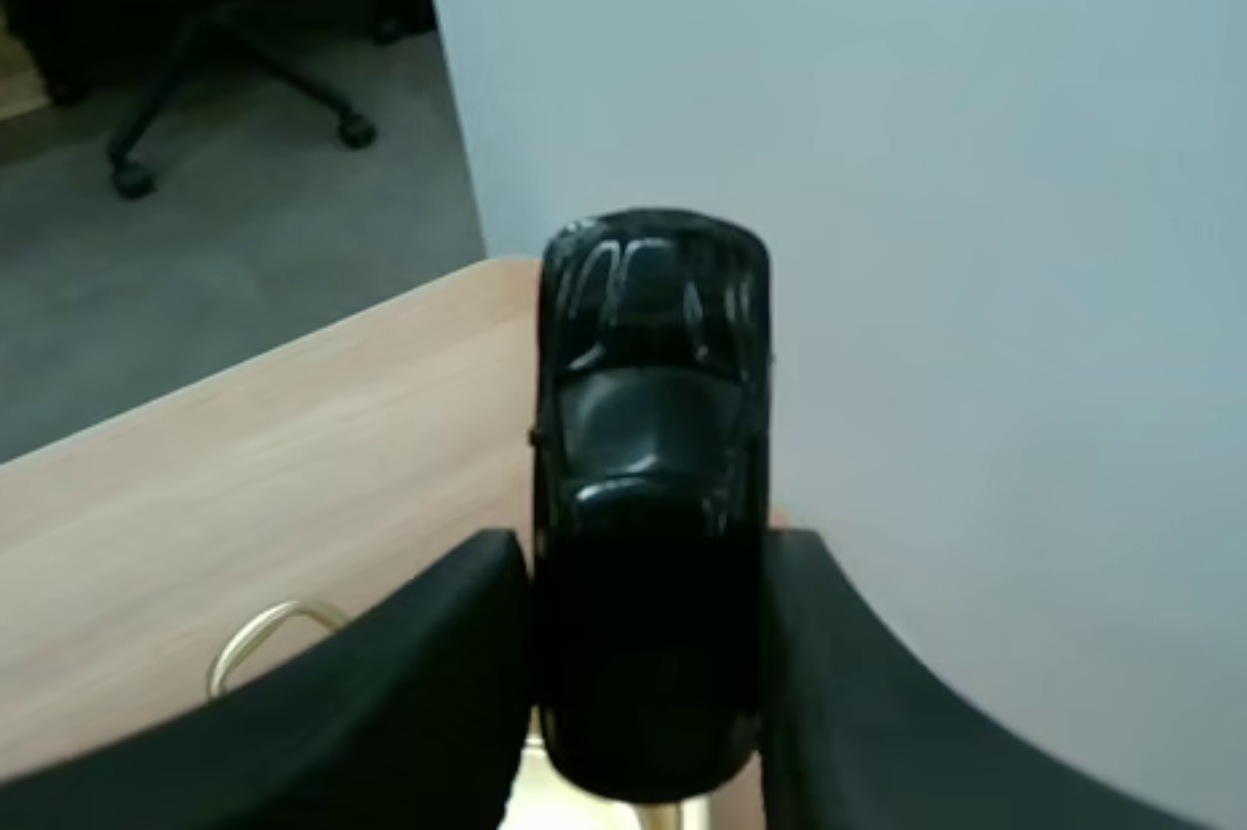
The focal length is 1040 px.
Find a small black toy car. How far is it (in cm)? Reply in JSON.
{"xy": [650, 497], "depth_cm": 10.6}
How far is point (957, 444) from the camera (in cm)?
37.3
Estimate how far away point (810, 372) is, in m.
0.448
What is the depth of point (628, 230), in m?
0.115
